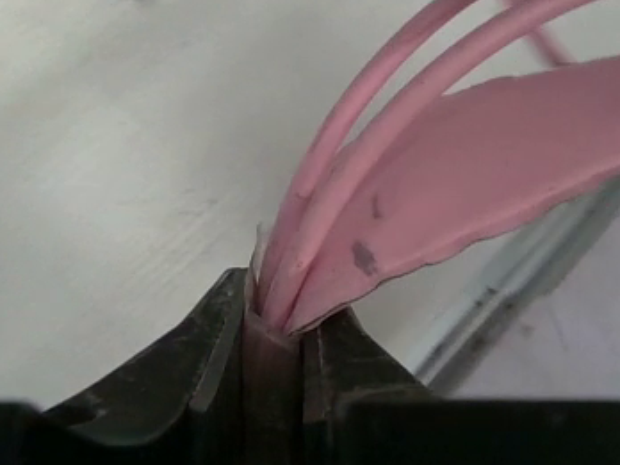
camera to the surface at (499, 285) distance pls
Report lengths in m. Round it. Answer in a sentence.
I'd say 0.40 meters.

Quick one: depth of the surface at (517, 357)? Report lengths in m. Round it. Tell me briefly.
Somewhere near 0.41 meters.

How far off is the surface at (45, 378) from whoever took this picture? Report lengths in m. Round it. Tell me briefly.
0.30 meters, roughly.

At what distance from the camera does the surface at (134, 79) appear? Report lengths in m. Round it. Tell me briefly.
Depth: 0.30 meters.

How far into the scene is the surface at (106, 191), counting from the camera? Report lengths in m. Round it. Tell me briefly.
About 0.30 meters.

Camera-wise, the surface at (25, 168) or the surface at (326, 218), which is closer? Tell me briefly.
Going with the surface at (326, 218).

